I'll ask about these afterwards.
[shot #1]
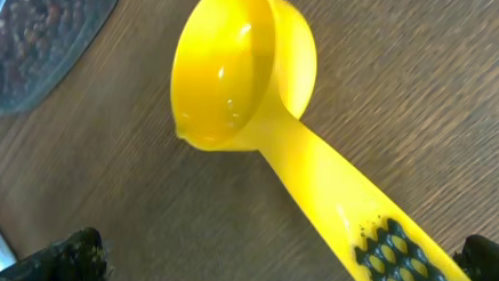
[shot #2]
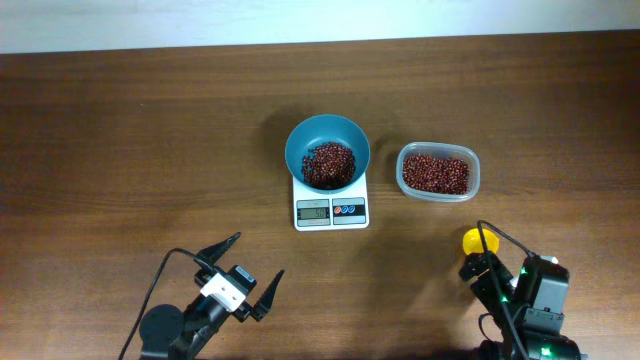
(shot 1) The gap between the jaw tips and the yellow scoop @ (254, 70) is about 2.9 in.
